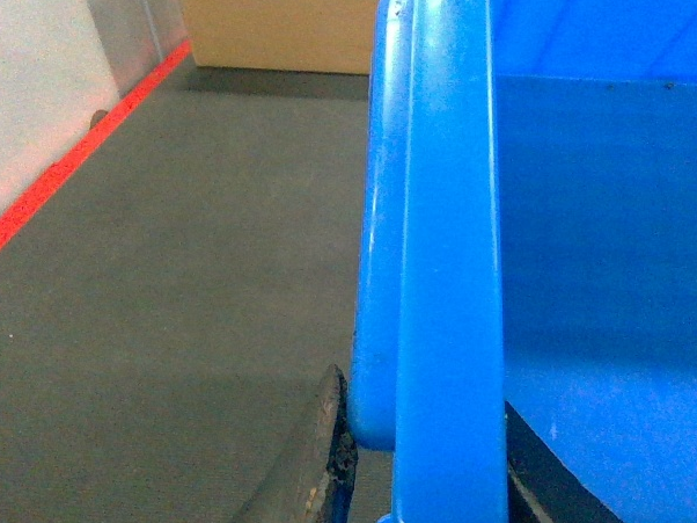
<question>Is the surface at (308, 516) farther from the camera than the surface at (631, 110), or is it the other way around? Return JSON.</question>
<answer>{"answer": "surface at (631, 110)"}</answer>
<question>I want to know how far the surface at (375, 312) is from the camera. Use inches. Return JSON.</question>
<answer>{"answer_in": 2.9}</answer>
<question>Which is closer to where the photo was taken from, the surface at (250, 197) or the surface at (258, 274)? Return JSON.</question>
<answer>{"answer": "surface at (258, 274)"}</answer>
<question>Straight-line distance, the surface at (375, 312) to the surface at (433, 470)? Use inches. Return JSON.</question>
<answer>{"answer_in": 1.0}</answer>
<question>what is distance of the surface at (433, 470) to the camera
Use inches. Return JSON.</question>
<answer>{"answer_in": 2.4}</answer>
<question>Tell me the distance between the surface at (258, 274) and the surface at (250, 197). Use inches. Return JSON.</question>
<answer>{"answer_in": 6.4}</answer>
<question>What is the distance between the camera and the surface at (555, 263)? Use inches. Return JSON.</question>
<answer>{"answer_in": 9.5}</answer>
